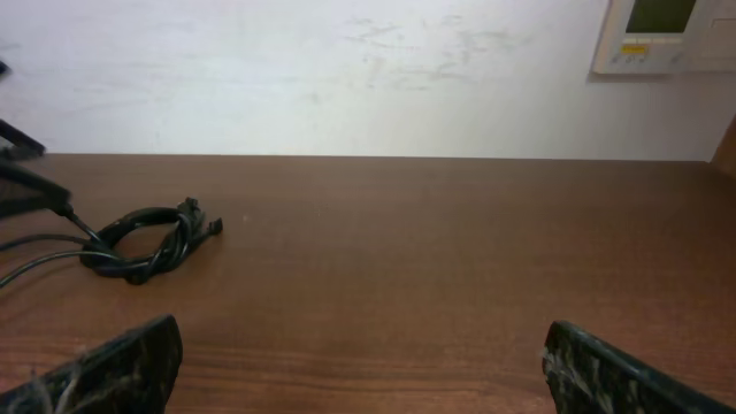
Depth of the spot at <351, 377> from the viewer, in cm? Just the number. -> 27.4
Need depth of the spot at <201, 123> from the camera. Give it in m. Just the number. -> 0.606
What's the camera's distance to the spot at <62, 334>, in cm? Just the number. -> 30.7
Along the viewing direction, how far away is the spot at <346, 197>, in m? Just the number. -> 0.511
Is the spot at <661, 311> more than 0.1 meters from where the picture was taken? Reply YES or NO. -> YES
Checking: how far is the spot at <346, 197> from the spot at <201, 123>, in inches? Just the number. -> 11.3
